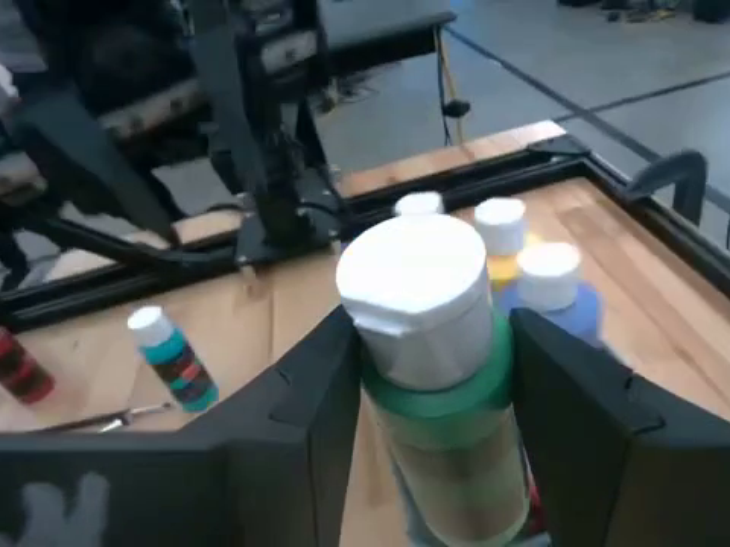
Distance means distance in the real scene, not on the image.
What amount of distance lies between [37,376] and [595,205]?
0.597m

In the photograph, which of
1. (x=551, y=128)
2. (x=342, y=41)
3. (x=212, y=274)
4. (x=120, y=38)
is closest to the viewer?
(x=120, y=38)

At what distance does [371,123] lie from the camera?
128.85 inches

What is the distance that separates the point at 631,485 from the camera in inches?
2.19

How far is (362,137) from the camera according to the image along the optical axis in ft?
10.236

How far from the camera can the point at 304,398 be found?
6.8 cm

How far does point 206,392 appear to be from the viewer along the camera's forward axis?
42.9cm

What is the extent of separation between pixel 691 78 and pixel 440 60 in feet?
8.022

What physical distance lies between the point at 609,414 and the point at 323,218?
0.544 meters

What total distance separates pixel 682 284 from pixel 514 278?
24.2 centimetres

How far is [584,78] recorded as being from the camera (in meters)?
3.109

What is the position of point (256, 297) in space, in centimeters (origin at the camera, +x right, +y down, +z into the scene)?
(-11.8, 2.6, 54.8)

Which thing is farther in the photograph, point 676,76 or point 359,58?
point 676,76

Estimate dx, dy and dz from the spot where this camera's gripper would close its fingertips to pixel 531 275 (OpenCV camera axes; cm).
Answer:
(5.7, -1.8, 11.0)

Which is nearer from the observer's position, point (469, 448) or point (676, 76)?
point (469, 448)

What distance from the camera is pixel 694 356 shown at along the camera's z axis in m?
0.347

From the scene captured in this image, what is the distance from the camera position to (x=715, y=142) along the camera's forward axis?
2140 mm

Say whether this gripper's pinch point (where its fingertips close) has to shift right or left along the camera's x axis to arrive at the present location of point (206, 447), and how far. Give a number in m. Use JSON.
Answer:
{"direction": "left", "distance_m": 0.030}

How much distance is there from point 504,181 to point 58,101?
1.571ft

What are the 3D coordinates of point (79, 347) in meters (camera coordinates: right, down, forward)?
(-0.310, 0.081, 0.556)

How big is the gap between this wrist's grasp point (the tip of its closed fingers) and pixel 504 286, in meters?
0.165

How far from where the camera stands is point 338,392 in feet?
0.259

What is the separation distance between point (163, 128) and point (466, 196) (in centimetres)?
40.2

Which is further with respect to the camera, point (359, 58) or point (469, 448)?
point (359, 58)

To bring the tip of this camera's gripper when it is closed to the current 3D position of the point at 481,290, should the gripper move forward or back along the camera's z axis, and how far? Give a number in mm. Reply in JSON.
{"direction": "back", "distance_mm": 26}

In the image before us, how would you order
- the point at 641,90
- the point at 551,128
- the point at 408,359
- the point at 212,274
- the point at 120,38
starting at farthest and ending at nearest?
the point at 641,90
the point at 551,128
the point at 212,274
the point at 120,38
the point at 408,359

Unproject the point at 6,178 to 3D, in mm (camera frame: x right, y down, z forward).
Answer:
(-153, -41, 221)
